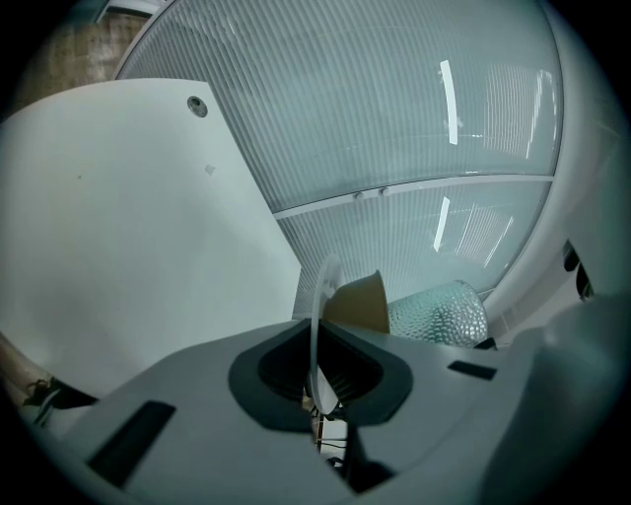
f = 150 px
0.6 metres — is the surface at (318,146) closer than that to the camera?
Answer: Yes.
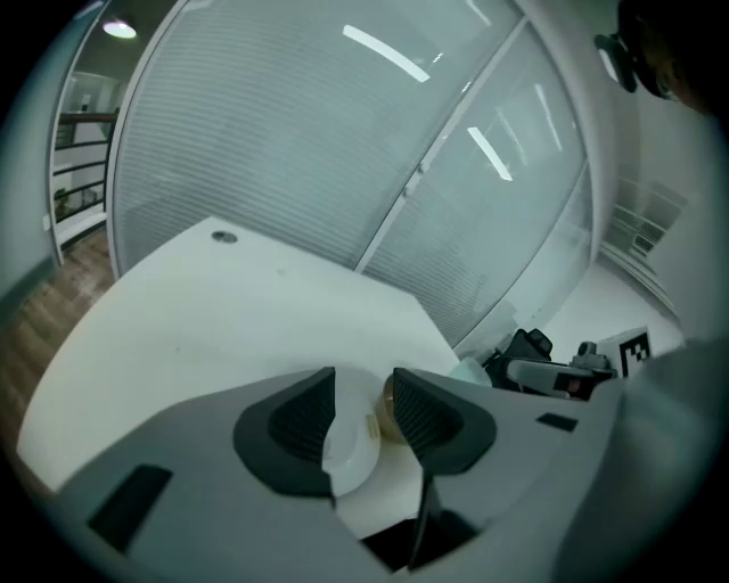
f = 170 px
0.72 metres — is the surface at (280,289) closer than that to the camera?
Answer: Yes.
